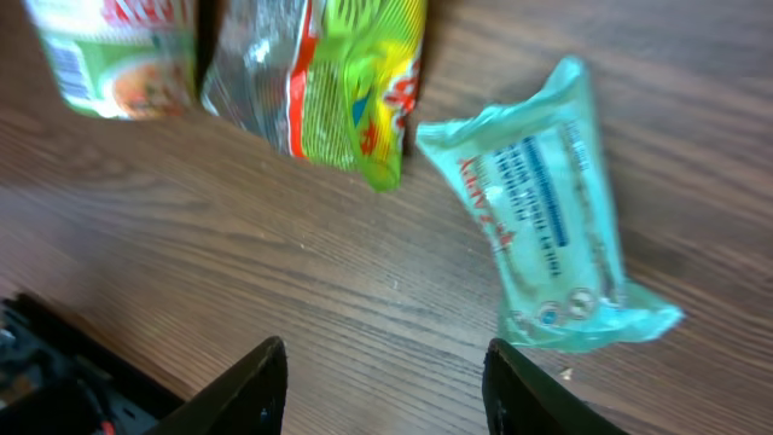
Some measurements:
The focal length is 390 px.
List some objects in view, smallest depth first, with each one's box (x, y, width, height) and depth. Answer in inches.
1. light blue plastic packet: [417, 57, 265, 295]; 6.4 in
2. instant noodle cup: [25, 0, 171, 120]; 8.1 in

